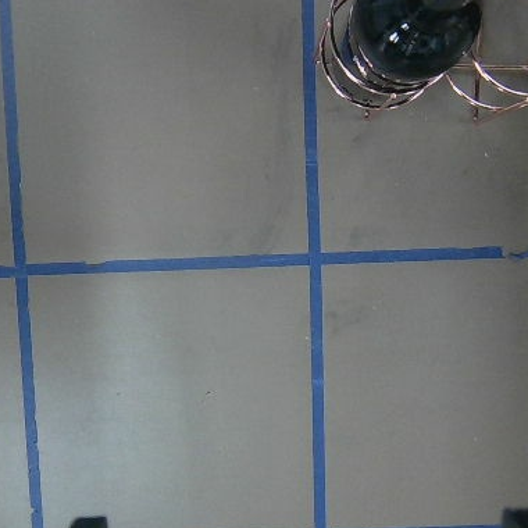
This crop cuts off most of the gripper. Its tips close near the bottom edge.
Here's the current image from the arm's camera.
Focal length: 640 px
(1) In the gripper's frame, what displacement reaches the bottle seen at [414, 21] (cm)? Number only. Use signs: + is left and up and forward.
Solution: -7.2, 18.1, 19.1
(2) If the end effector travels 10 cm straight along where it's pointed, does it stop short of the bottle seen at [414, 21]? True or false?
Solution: True
